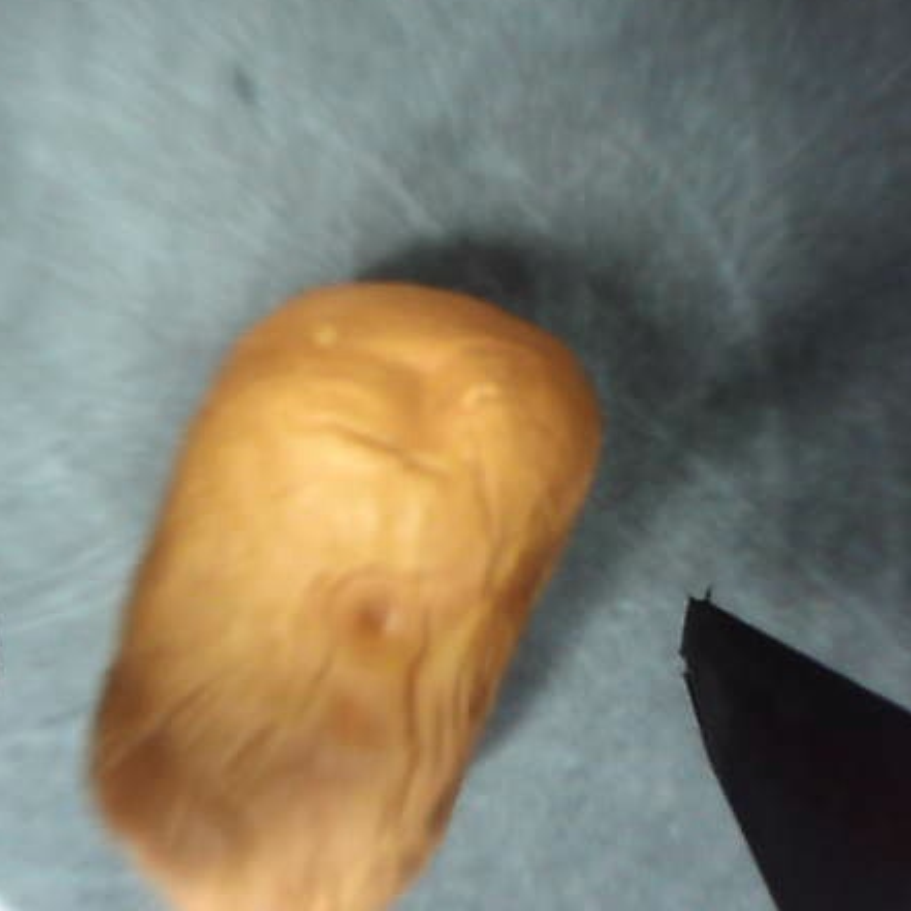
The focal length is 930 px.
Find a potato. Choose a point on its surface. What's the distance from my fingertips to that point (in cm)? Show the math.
Where the fingertips would meet: at (344, 635), depth ≈ 12.3 cm
Potato: at (387, 467), depth ≈ 9.6 cm
Ahead = object depth - fingertip depth = 9.6 - 12.3 = -2.7 cm
Right of the fingertips ≈ 0.4 cm
Down from the fingertips ≈ -2.4 cm
Total distance = √(ahead² + right² + down²) = √((-2.7)² + 0.4² + (-2.4)²) = 3.6 cm
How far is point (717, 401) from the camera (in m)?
0.13
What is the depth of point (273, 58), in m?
0.14
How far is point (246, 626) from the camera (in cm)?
9.9
